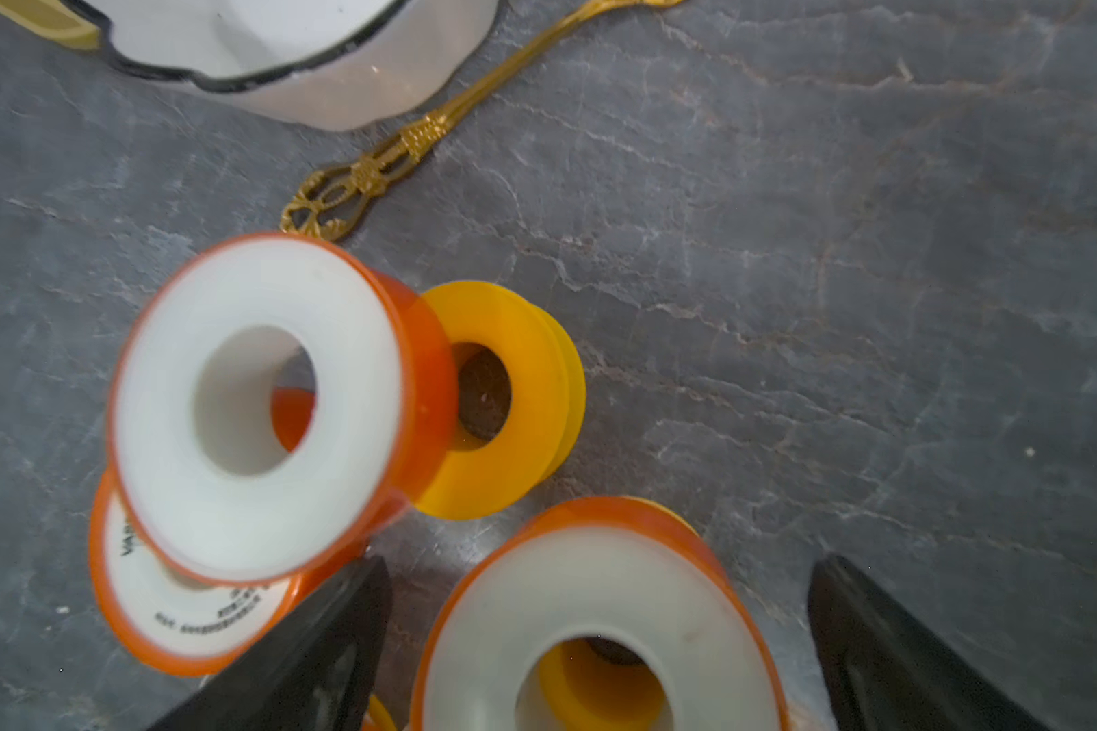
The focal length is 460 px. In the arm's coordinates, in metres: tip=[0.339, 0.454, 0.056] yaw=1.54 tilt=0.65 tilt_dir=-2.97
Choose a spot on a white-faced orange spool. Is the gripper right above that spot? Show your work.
White-faced orange spool: pixel (595, 619)
Going straight down, the gripper lands at: (600, 580)
Error right in the picture ≈ -0.001 m
Error up in the picture ≈ -0.008 m
Picture right, in the arm's axes = (cos(yaw), sin(yaw)) = (cos(1.54), sin(1.54)) = (0.031, 1.000)
Picture up, in the arm's axes = (-sin(yaw), cos(yaw)) = (-1.000, 0.031)
Move = error right × picture right + error up × picture up = -0.001 × (0.031, 1.000) + (-0.008) × (-1.000, 0.031) = (0.008, -0.001) m
New position = tip + move = (0.339, 0.454) + (0.008, -0.001) = (0.347, 0.453) m
Distance to move = √(0.008² + (-0.001)²) = 0.008 m
Lined up (within 0.02 m)? 0.008 < 0.02, so yes
